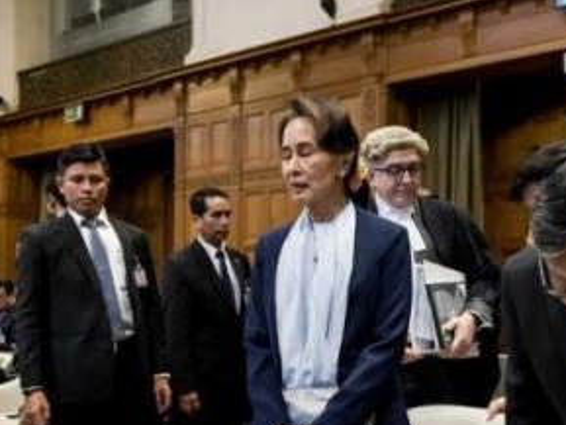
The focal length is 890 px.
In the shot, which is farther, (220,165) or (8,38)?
(8,38)

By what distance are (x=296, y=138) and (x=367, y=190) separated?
0.48 m

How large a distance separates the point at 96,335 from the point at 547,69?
4.57 metres

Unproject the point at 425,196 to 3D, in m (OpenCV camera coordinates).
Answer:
(0.43, -0.05, 2.66)

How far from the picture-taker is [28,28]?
10.8 m

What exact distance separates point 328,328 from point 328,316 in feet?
0.08

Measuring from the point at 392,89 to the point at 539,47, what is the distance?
4.19 ft

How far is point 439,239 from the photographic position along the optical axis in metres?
2.52

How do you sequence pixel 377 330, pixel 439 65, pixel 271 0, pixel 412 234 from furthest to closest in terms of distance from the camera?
1. pixel 271 0
2. pixel 439 65
3. pixel 412 234
4. pixel 377 330

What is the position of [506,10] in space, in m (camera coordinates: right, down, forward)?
(1.52, -1.37, 6.10)

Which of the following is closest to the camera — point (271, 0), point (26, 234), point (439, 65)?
point (26, 234)

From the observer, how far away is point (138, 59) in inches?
356

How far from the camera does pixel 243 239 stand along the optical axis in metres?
7.81

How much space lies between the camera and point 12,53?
10581 mm

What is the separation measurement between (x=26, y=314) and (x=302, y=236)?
127 cm

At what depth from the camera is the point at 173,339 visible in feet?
12.2

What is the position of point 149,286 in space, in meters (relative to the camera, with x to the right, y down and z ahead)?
(-0.47, 0.26, 3.18)

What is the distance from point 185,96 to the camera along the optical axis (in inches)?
331

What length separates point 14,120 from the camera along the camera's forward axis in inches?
404

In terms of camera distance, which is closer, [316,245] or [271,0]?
[316,245]

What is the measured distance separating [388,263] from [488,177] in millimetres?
5354

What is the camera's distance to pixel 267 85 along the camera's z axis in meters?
7.67
